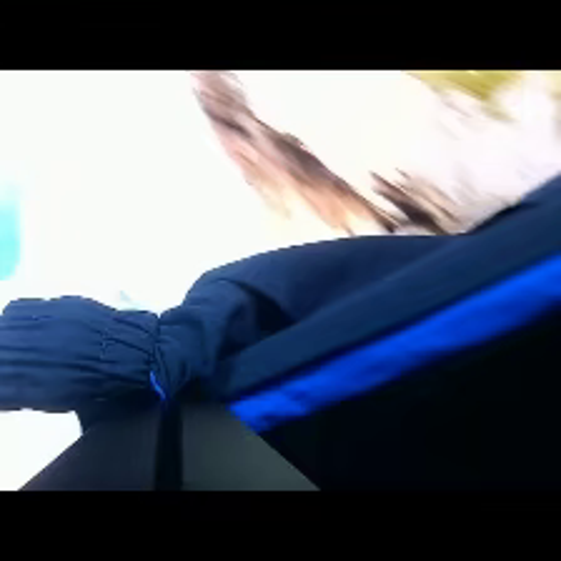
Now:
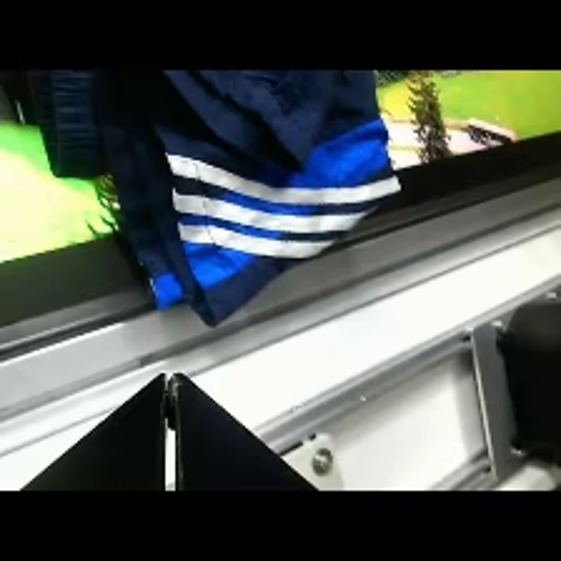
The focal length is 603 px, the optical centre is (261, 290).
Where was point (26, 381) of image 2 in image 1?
out of view
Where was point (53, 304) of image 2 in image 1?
out of view
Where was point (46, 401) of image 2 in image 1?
out of view
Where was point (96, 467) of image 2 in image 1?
on the gripper
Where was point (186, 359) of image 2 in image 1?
out of view
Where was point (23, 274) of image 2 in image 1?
out of view
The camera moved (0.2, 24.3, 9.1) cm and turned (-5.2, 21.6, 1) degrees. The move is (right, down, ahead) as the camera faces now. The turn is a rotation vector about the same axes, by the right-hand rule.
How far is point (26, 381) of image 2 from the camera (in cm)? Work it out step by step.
In image 1: out of view, so can't triangulate
Estimated depth ≈ 33.1 cm
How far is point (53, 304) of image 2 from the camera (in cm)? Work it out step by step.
In image 1: out of view, so can't triangulate
Estimated depth ≈ 33.7 cm
